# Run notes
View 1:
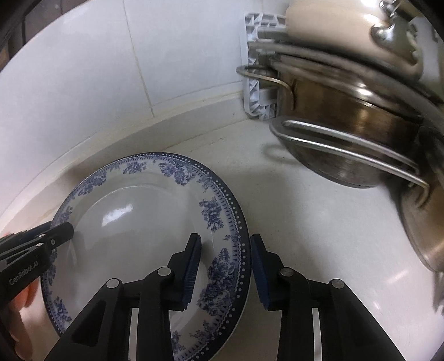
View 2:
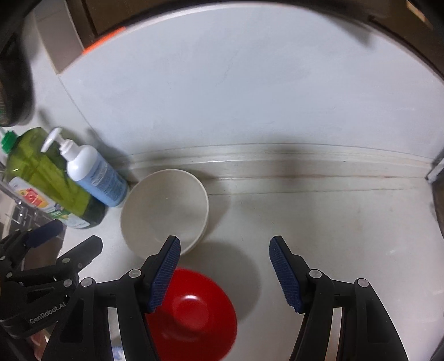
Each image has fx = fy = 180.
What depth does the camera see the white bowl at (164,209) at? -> Around 26.9cm.
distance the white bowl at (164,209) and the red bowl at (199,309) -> Around 16.0cm.
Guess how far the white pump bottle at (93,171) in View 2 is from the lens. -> Around 19.9cm.
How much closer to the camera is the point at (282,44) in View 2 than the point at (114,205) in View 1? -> 3.1cm.
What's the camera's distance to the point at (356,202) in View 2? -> Around 23.3cm.
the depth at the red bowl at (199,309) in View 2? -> Around 17.2cm.
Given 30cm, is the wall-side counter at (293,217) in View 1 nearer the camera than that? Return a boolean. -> True
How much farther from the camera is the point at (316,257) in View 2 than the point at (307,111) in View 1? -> 6.0cm.
